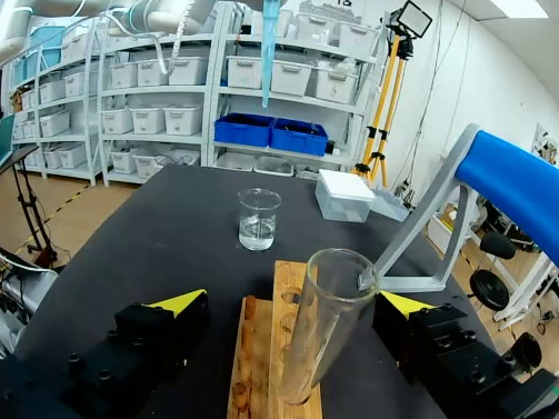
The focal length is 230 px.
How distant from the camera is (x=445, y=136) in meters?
2.101

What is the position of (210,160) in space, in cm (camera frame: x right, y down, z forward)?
(-56.1, -39.5, 181.8)

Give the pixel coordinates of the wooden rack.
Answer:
(267,418)

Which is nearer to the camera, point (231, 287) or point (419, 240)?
point (231, 287)

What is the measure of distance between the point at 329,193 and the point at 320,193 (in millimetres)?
76

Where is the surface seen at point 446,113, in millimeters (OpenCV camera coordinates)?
(1845, -1088, 1974)

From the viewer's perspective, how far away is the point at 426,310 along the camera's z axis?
0.248ft

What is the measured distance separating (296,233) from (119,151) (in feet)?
7.446

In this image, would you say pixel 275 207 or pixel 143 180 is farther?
pixel 143 180

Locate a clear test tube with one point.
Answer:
(321, 319)

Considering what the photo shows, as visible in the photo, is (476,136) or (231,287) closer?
(476,136)

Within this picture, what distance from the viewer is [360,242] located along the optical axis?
1.411ft

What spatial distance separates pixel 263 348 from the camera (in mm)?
213

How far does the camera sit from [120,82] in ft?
4.912

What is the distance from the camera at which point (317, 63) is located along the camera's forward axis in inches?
54.96

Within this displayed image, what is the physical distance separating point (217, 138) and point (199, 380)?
1699 mm

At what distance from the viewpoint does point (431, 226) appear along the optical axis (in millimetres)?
1903

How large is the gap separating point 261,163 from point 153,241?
69.14 inches

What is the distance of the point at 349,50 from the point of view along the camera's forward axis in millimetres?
1363
